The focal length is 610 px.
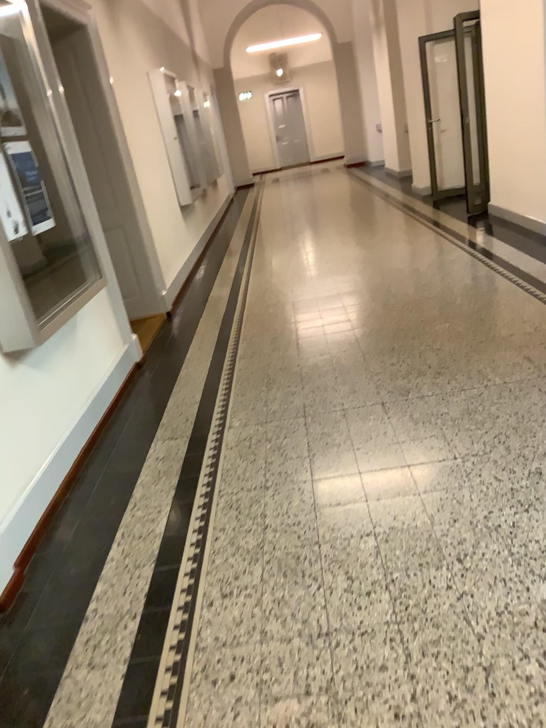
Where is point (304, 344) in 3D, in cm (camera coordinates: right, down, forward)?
(20, -12, 406)

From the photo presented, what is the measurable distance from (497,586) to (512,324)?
2277mm

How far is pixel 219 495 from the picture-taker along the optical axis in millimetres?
2578

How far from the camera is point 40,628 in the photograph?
2016 millimetres

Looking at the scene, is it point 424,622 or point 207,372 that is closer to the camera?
point 424,622

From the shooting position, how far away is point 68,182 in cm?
329

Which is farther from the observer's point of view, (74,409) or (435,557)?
(74,409)

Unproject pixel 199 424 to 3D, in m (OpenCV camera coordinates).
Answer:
(-0.40, 0.33, 3.26)

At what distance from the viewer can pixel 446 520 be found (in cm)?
215

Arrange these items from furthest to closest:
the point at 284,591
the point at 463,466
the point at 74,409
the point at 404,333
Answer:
1. the point at 404,333
2. the point at 74,409
3. the point at 463,466
4. the point at 284,591

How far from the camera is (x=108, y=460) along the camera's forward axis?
120 inches

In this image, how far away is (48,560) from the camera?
2350 millimetres

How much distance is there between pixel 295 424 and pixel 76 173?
1847 mm

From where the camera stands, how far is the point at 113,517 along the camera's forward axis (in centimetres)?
256

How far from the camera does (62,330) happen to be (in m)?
2.98

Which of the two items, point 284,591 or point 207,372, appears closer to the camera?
point 284,591

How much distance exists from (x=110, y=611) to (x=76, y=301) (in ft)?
5.11

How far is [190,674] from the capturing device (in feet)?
5.70

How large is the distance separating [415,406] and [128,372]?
2061 mm

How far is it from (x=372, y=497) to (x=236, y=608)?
71 centimetres

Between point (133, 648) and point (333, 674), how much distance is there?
2.06 ft

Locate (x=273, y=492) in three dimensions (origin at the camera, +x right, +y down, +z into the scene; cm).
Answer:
(0, 54, 252)

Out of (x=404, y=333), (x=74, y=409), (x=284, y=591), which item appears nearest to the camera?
(x=284, y=591)
